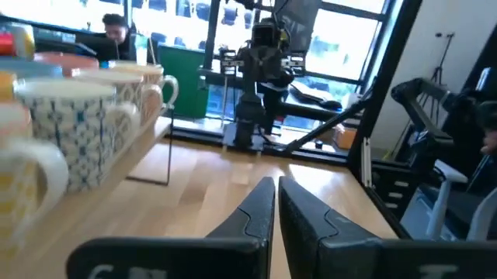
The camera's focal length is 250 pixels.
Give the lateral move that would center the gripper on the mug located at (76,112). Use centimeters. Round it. Looks like 17 centimeters to the left.
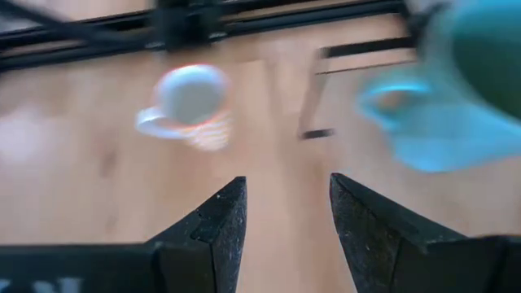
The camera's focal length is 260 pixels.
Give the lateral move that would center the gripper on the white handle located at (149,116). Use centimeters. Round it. Looks like 14 centimeters to the left.
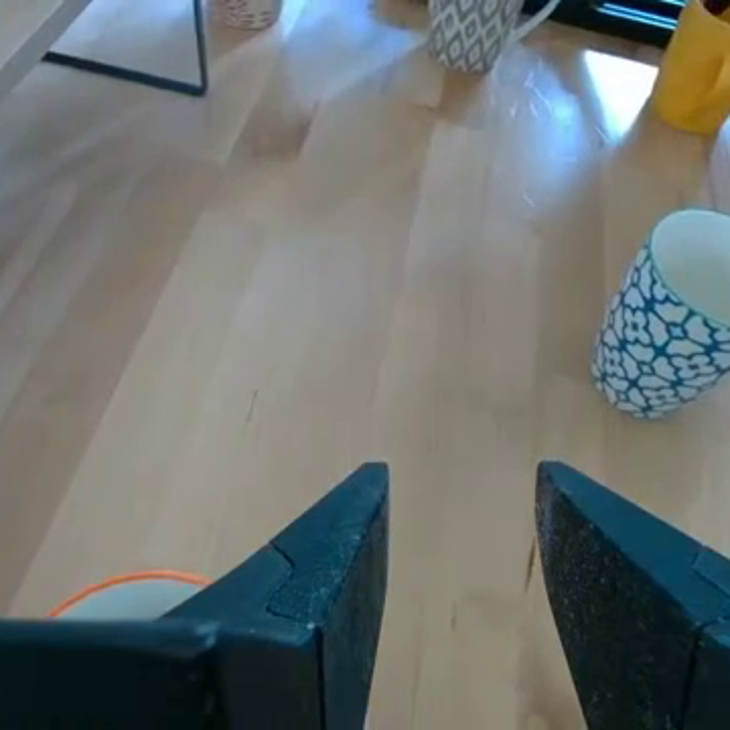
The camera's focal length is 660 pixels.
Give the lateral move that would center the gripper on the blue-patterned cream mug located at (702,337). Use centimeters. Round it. Looks like 14 centimeters to the right.
